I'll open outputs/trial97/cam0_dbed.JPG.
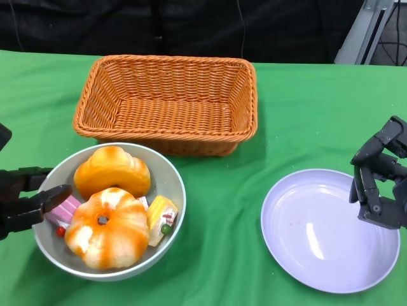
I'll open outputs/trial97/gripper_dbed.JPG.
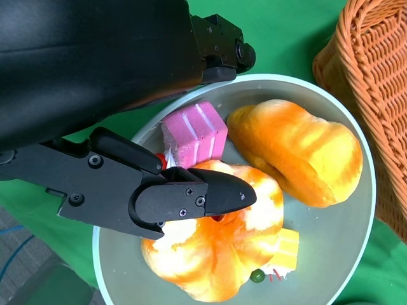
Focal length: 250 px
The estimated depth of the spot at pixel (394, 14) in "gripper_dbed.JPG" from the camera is 27.7 centimetres.
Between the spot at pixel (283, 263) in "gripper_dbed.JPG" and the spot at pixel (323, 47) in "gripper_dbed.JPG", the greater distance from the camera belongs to the spot at pixel (323, 47) in "gripper_dbed.JPG".
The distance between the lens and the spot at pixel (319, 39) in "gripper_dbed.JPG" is 26.5 centimetres.
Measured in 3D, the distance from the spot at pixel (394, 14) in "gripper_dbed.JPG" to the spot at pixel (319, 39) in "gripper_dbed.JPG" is 9.7 centimetres.
